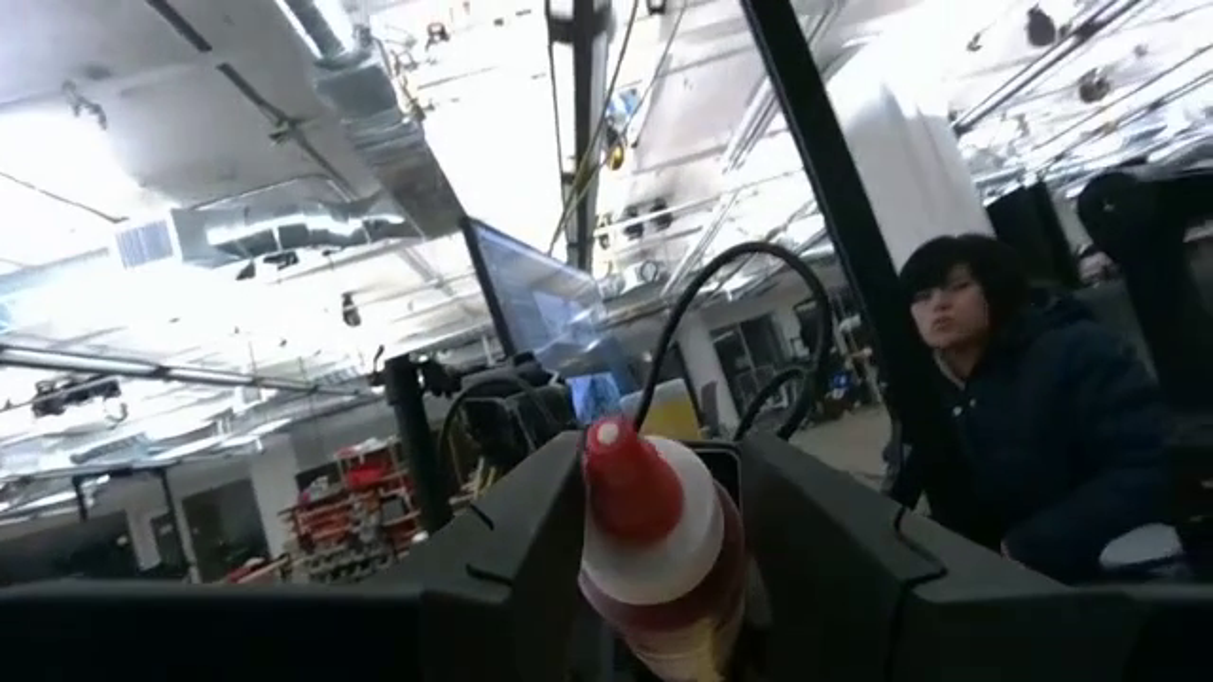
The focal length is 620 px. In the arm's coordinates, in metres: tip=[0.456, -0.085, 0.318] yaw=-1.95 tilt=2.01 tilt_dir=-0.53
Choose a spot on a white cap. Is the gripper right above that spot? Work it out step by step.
White cap: pixel (696, 523)
Where the gripper would land: (707, 567)
Gap right in the image ~ -0.001 m
Gap up in the image ~ -0.009 m (as if seen from straight overhead; perspective puts the point's pixel above the landing spot)
Image right, in the arm's axes = (cos(yaw), sin(yaw)) = (cos(-1.95), sin(-1.95)) = (-0.370, -0.929)
Image up, in the arm's axes = (-sin(yaw), cos(yaw)) = (0.929, -0.370)
Move = gap right * image right + gap up * image up = -0.001 * (-0.370, -0.929) + (-0.009) * (0.929, -0.370) = (-0.008, 0.004) m
New position = tip + move = (0.456, -0.085) + (-0.008, 0.004) = (0.448, -0.081) m
Distance to move = sqrt((-0.008)**2 + 0.004**2) = 0.009 m
Lined up (within 0.02 m)? 0.009 < 0.02, so yes
